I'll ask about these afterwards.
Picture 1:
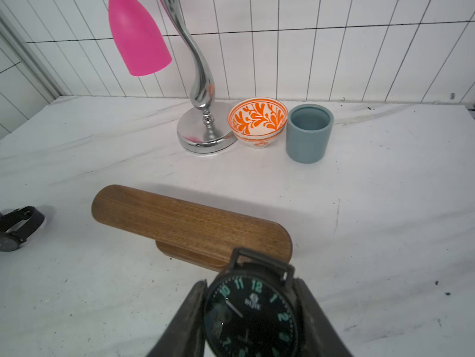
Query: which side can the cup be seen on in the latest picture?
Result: right
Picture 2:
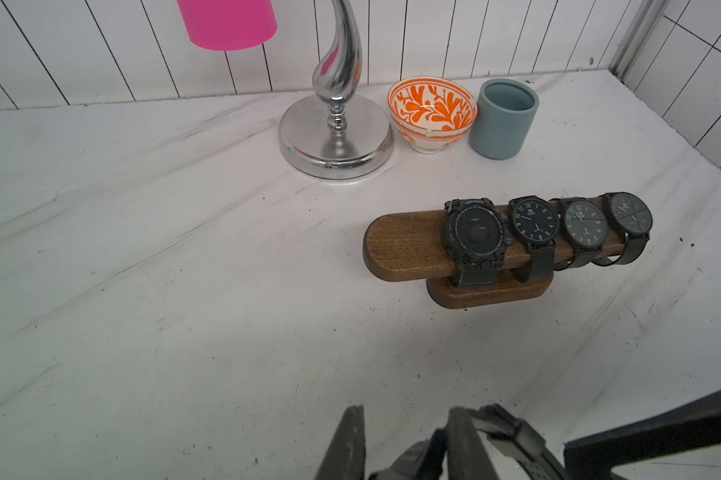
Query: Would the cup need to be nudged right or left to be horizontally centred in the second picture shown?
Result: left
